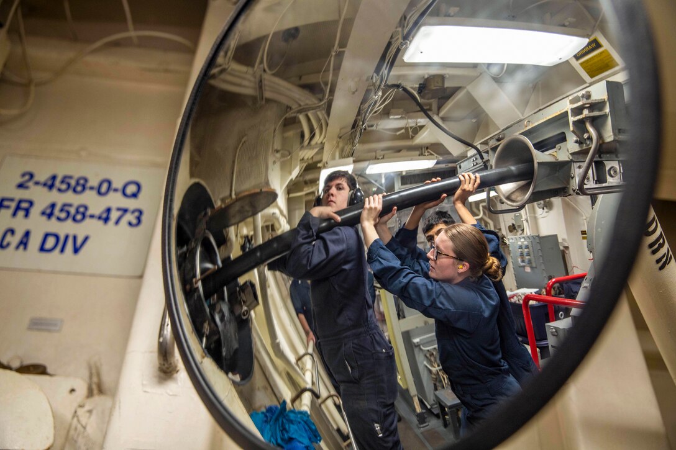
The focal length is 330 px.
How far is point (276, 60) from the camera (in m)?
2.316
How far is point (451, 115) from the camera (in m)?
1.664
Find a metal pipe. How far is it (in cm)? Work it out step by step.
Pixel: (353, 220)
Edge pixels: (202, 282), (527, 162)
Apparent size = sqrt((527 - 202)**2 + (282 - 162)**2) = 346 px
True size ~ 183.5 cm
Depth = focal length * true size / apparent size = 330 * 183.5 / 346 = 175.0 cm
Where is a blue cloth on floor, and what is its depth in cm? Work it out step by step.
Pixel: (286, 427)
Edge pixels: (250, 414), (321, 440)
Apparent size = sqrt((321 - 250)**2 + (440 - 414)**2) = 76 px
True size ~ 42.2 cm
Depth = focal length * true size / apparent size = 330 * 42.2 / 76 = 183.2 cm
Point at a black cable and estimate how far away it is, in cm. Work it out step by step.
Pixel: (434, 120)
Edge pixels: (385, 84), (484, 161)
Apparent size = sqrt((484 - 385)**2 + (161 - 84)**2) = 125 px
True size ~ 68.0 cm
Depth = focal length * true size / apparent size = 330 * 68.0 / 125 = 179.5 cm
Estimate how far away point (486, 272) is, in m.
1.372
